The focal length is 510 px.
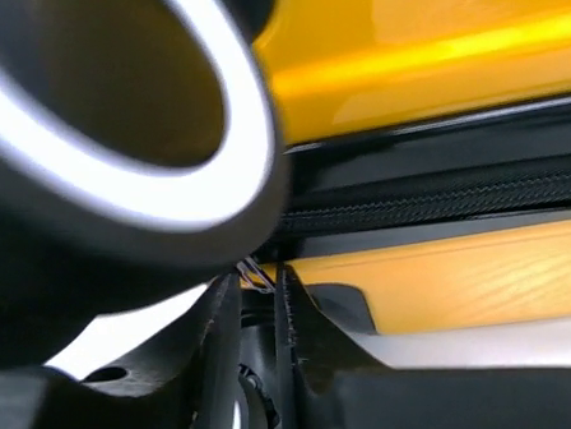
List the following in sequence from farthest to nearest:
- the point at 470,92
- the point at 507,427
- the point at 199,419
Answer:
1. the point at 470,92
2. the point at 199,419
3. the point at 507,427

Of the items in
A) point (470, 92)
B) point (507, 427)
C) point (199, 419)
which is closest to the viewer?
point (507, 427)

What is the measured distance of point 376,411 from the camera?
3.1 centimetres

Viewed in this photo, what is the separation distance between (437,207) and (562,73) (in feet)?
0.13

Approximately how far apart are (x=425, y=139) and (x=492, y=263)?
5.8 centimetres

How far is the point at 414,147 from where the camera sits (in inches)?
4.56

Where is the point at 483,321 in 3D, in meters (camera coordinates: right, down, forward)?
(0.078, 0.042, 0.199)

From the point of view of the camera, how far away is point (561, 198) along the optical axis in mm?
120

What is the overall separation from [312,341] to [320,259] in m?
0.06

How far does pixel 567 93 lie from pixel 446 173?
30 mm

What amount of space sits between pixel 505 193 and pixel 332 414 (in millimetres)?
98

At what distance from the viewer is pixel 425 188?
12.4 cm

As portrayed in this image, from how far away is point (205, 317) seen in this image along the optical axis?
103 mm

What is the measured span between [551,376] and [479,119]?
0.09 m

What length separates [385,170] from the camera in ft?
0.40

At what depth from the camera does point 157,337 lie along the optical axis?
9.4 centimetres

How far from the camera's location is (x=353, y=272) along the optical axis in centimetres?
15.7

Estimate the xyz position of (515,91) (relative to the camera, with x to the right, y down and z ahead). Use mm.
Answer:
(49, -26, 107)

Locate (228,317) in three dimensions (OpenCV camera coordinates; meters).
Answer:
(-0.013, 0.023, 0.112)

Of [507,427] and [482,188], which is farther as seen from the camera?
[482,188]

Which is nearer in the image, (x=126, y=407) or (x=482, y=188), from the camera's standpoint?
(x=126, y=407)

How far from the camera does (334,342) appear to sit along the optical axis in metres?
0.09
